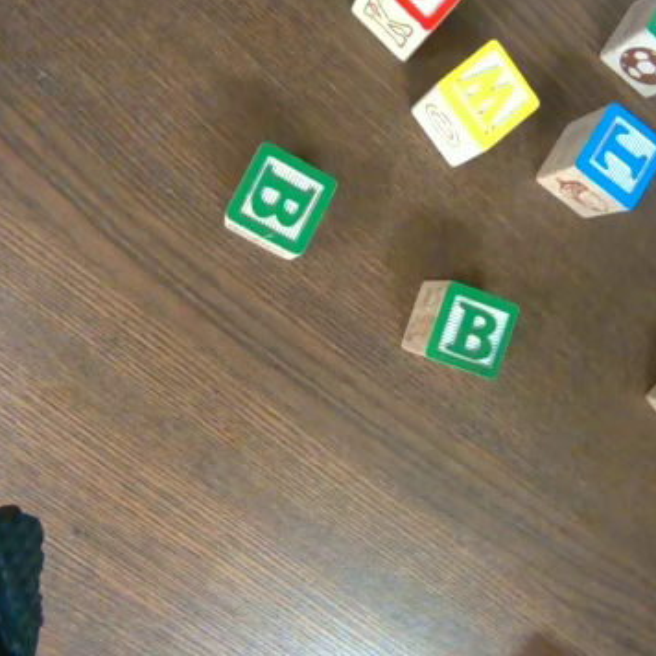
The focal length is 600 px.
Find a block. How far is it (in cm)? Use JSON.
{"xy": [480, 102], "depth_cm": 21.6}
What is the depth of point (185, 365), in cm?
23.2
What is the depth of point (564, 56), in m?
0.252
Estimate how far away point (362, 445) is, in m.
0.247
